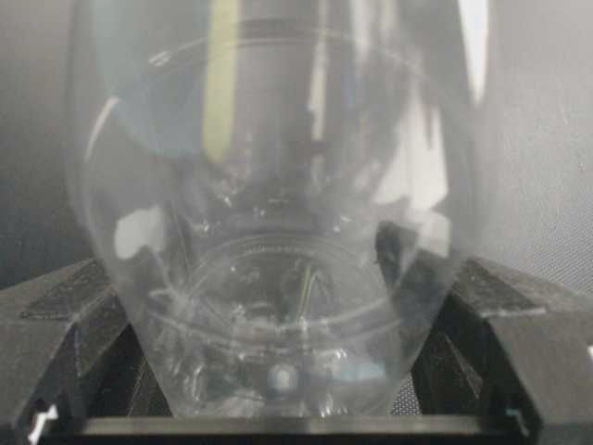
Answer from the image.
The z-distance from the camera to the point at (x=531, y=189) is 0.16 m.
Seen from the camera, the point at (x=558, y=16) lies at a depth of 0.20 m.
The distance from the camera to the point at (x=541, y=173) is 0.17 m.
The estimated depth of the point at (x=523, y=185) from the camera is 0.16 m.
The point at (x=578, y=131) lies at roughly 0.18 m from the camera.
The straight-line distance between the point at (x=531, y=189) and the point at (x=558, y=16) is 0.08 m.
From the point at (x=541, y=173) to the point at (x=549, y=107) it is 0.03 m.
